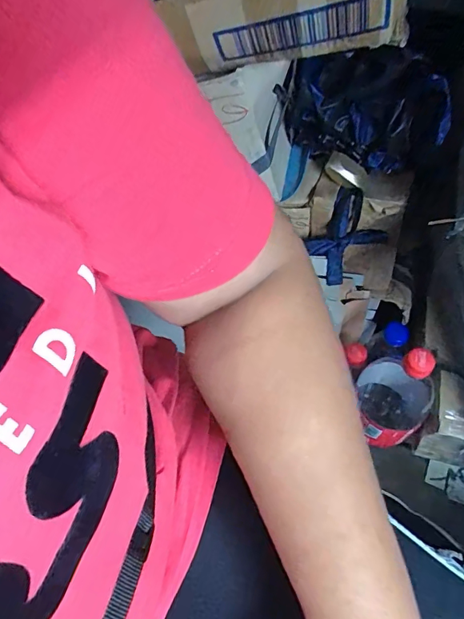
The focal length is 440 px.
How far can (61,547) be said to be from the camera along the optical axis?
0.455 ft

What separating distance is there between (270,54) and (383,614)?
1.491 ft

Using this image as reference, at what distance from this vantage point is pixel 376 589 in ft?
0.62

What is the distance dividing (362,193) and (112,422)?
444 millimetres

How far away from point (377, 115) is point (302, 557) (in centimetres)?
46.3

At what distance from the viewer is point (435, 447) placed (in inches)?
22.63

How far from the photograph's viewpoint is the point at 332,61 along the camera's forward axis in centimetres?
47.6

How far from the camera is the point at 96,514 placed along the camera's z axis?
15.6cm

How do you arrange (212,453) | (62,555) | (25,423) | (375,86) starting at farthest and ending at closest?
(375,86)
(212,453)
(62,555)
(25,423)

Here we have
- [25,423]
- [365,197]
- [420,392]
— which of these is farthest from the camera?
[420,392]

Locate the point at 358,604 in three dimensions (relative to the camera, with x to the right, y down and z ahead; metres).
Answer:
(0.054, 0.126, 0.188)

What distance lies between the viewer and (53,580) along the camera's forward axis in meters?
0.14

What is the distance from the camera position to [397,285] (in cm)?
60.6

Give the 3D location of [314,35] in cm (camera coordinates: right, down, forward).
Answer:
(7.7, -25.7, 41.1)

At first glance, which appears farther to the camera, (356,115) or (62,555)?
(356,115)

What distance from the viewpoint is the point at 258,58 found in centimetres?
43.3

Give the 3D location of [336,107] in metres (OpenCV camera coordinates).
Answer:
(0.118, -0.228, 0.495)

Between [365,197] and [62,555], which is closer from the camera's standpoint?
[62,555]

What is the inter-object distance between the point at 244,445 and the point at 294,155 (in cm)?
45.3

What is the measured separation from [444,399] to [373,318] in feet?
0.49

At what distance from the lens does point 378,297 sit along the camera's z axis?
0.61 meters

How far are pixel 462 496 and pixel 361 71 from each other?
625 millimetres
